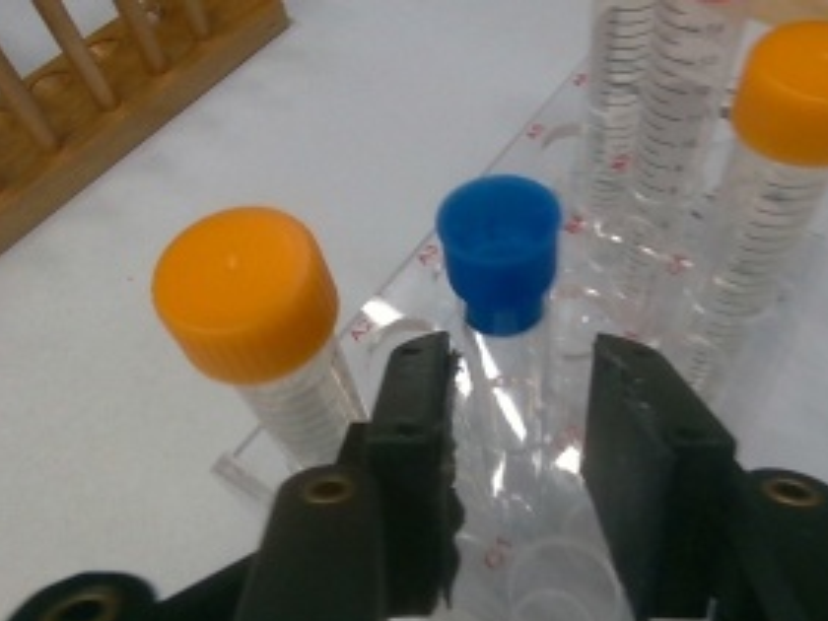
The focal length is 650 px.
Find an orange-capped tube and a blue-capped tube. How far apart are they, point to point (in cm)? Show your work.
Orange-capped tube: pixel (246, 297), depth ≈ 7.5 cm
Blue-capped tube: pixel (504, 258), depth ≈ 6.9 cm
Offset across the image ≈ 3.0 cm
Depth offset = 7.5 − 6.9 = 0.6 cm
Distance = √(offset across the image² + depth offset²) = √(3.0² + 0.6²) = 3.1 cm
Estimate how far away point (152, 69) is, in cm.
28.6
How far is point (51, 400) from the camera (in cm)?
21.3
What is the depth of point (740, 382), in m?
0.20
